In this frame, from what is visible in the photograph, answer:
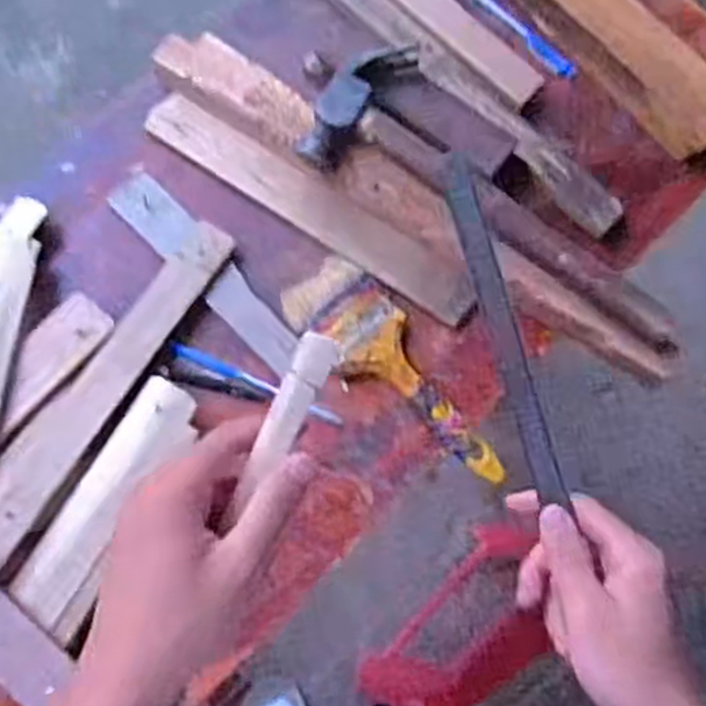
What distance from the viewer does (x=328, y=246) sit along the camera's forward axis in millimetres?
732

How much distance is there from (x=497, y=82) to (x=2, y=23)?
1.414 meters

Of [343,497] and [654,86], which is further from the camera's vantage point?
[654,86]

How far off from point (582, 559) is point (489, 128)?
0.368 m

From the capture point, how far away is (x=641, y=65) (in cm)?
76.1

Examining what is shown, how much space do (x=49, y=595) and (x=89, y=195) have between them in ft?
1.012

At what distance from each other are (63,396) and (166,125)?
24.2 centimetres

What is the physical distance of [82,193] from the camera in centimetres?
72.6

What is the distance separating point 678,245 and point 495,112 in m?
1.178

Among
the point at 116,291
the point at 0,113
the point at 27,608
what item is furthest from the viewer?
the point at 0,113

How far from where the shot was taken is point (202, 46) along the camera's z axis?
2.380 ft

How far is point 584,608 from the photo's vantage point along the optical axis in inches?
20.34

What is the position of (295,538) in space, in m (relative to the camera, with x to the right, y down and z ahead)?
(-0.041, 0.132, 0.661)

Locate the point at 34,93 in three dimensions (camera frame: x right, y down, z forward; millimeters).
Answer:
(-632, -515, 1761)

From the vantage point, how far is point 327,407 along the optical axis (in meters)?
0.684

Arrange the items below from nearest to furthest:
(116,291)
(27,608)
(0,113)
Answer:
(27,608), (116,291), (0,113)

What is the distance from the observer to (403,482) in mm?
677

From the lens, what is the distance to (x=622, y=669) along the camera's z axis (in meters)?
0.505

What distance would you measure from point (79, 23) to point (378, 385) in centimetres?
143.2

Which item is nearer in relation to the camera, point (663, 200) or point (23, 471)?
point (23, 471)

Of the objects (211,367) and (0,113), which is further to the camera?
(0,113)

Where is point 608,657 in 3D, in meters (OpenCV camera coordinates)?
(0.138, 0.164, 0.509)

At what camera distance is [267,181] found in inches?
28.76
